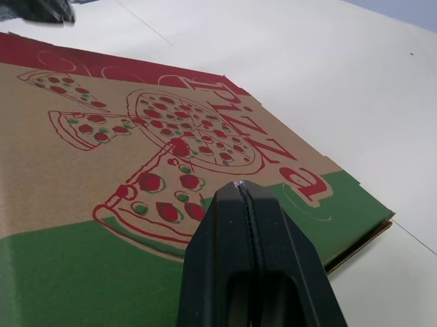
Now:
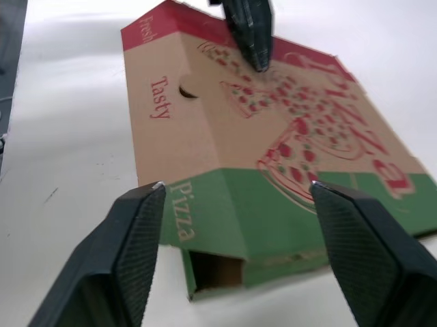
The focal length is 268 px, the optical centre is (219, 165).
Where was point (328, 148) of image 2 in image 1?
[219, 166]
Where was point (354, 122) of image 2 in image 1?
[252, 133]
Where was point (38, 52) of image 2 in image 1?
out of view
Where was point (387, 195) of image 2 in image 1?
[303, 205]
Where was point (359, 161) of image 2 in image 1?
[262, 174]
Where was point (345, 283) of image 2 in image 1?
on the gripper
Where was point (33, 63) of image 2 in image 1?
out of view
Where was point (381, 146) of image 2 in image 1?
[287, 152]
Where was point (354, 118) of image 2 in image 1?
[250, 128]
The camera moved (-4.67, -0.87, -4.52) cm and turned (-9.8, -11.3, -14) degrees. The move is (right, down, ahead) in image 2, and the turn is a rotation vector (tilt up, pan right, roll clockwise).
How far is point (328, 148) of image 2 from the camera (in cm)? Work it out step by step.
Same point in image 1: (219, 166)
Lens distortion: small
Without the rotation = (219, 166) rotated by (9.8, 11.3, 14) degrees = (278, 126)
Shift in x = 278 − 328 = -50 px
Pixels from centre = 278 − 219 = 59 px
Depth = (focal length × move right − pixels from centre × move ahead) ÷ shift = (268 × (-4.67) − 59 × (-4.52)) ÷ (-50) = (-1251.56 − (-266.68)) ÷ (-50) = -984.88 ÷ (-50) = 19.7 cm
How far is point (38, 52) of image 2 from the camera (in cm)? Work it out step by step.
Same point in image 1: out of view, so can't triangulate
Depth ≈ 32.2 cm
